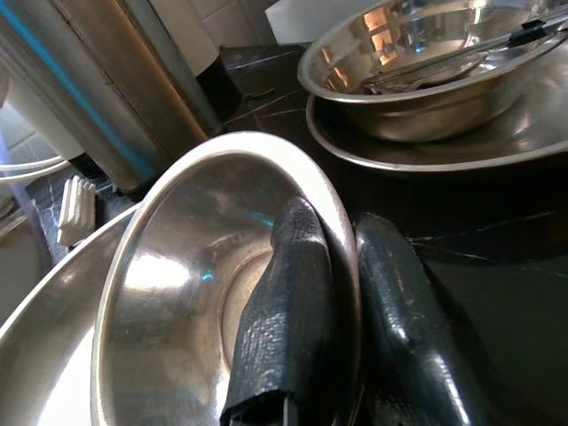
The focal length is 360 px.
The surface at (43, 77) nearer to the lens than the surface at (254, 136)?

no

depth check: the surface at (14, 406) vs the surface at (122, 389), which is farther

the surface at (14, 406)

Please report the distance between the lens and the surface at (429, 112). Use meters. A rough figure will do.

0.17 m

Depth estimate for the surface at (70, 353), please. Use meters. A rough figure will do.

0.20 m

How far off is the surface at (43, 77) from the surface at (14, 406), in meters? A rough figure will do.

0.21 m

